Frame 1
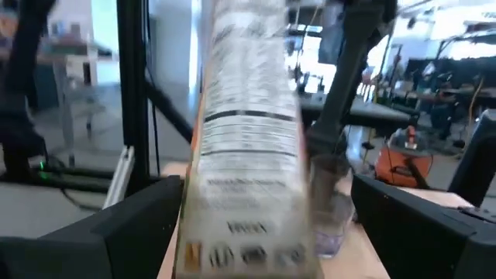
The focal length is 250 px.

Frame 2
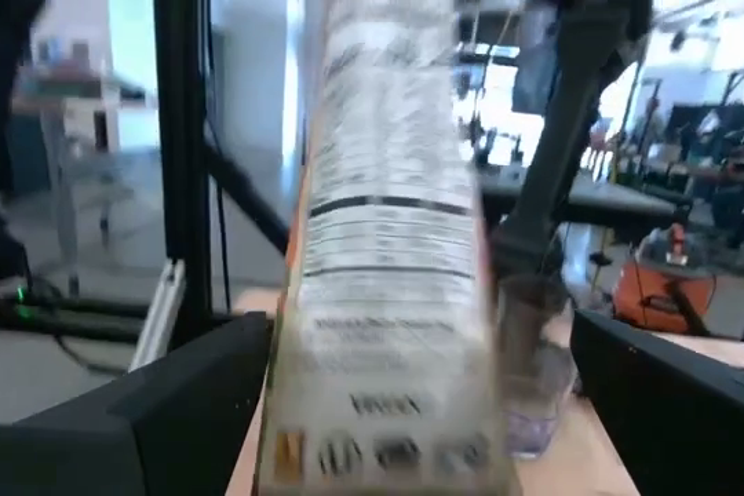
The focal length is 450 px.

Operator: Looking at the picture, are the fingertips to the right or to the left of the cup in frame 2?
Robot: left
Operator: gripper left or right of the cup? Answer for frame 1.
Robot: left
